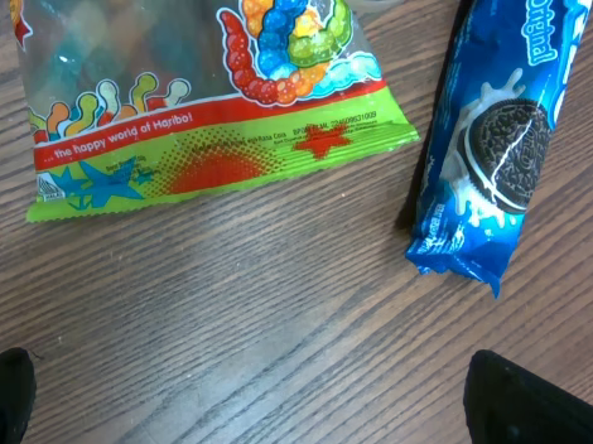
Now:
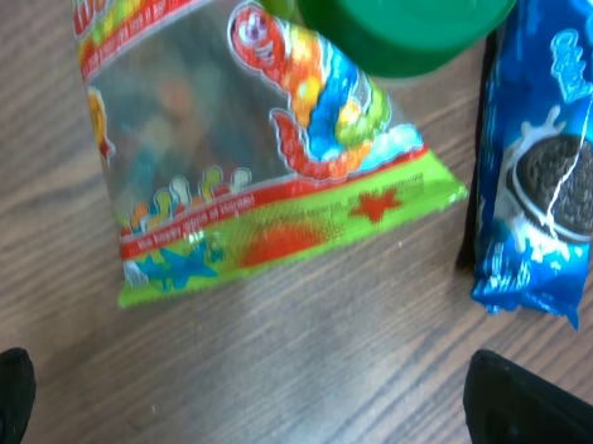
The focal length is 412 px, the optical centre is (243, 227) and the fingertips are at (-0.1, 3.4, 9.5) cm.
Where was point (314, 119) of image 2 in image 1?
[267, 27]
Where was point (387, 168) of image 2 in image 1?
[340, 99]
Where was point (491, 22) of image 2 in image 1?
out of view
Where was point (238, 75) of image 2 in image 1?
out of view
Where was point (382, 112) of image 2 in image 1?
[343, 32]
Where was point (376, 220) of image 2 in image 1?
[321, 157]
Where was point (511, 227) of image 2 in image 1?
[455, 189]
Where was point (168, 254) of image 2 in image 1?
[89, 169]
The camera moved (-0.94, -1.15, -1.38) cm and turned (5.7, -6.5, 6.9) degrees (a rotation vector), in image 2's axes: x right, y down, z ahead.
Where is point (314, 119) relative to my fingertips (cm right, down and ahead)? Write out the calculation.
Match in image 1: (267, 27)
Lens distortion: small
Without the rotation = (267, 27) rotated by (-5.7, 6.5, -6.9) degrees = (291, 70)
Parallax in y = 70 − 119 = -49 px
Pixels from centre = 70 − 227 = -157 px
Depth = (focal length × move down − pixels from centre × move ahead) / parallax = (412 × (-1.15) − (-157) × (-1.38)) / (-49) = (-473.8 − 216.66) / (-49) = -690.46 / (-49) = 14.1 cm
Right of the camera = (x − centre x) × depth / focal length = (314 − 243) × 14.1 / 412 = 2.4 cm
Down from the camera = (y − centre y) × depth / focal length = (119 − 227) × 14.1 / 412 = -3.7 cm
From the fingertips = (right, down, depth) − fingertips = (2.4, -3.7, 14.1) − (-0.1, 3.4, 9.5) = (2.5, -7.1, 4.6) cm
Would the fingertips close on that exact spot? no
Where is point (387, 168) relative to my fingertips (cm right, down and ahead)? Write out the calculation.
Match in image 1: (340, 99)
Lens distortion: small
Without the rotation = (340, 99) rotated by (-5.7, 6.5, -6.9) degrees = (373, 126)
Parallax in y = 126 − 168 = -42 px
Pixels from centre = 126 − 227 = -101 px
Depth = (focal length × move down − pixels from centre × move ahead) / parallax = (412 × (-1.15) − (-101) × (-1.38)) / (-42) = (-473.8 − 139.38) / (-42) = -613.18 / (-42) = 14.6 cm
Right of the camera = (x − centre x) × depth / focal length = (387 − 243) × 14.6 / 412 = 5.1 cm
Down from the camera = (y − centre y) × depth / focal length = (168 − 227) × 14.6 / 412 = -2.1 cm
From the fingertips = (right, down, depth) − fingertips = (5.1, -2.1, 14.6) − (-0.1, 3.4, 9.5) = (5.2, -5.5, 5.1) cm
Would the fingertips close on that exact spot? no
